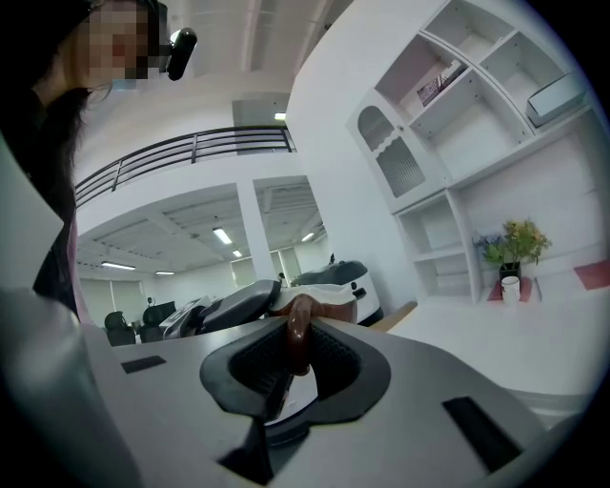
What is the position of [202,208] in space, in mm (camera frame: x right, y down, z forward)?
(-1827, -668, 2253)

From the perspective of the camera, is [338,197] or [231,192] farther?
[231,192]

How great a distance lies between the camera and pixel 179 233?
258.6cm

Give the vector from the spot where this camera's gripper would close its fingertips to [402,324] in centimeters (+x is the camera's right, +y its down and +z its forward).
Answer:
(45.6, 30.8, 42.7)

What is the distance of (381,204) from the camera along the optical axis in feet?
3.29

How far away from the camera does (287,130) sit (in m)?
2.34

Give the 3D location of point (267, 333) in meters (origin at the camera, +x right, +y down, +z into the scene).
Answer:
(-0.023, 0.054, 0.080)

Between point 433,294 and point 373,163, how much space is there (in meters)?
0.81

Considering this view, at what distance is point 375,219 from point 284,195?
2099 millimetres

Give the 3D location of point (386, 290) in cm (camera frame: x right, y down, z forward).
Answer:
(71.0, 38.7, 111.6)

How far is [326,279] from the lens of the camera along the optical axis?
3.128 ft

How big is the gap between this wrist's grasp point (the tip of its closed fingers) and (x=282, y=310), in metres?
0.01

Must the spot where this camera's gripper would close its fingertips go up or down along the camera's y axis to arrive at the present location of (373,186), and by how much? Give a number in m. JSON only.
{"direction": "up", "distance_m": 0.517}

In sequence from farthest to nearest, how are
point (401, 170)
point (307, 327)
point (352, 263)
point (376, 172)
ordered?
point (352, 263) > point (376, 172) > point (401, 170) > point (307, 327)

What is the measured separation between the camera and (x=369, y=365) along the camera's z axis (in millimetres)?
48

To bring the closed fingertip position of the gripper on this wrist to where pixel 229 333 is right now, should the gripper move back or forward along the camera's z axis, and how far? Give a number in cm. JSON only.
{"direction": "back", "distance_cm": 3.2}

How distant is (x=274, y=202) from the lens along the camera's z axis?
115.49 inches

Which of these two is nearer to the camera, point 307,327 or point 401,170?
point 307,327

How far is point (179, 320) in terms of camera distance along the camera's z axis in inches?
4.76

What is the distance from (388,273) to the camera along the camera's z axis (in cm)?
107.1

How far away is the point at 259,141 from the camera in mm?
2133

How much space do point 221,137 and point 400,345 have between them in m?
3.05

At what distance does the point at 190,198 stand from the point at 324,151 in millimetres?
1797

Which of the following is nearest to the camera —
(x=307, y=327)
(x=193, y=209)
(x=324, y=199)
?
(x=307, y=327)

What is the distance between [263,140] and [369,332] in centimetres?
290.2

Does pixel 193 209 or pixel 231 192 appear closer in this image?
pixel 231 192

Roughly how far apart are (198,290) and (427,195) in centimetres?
627.6
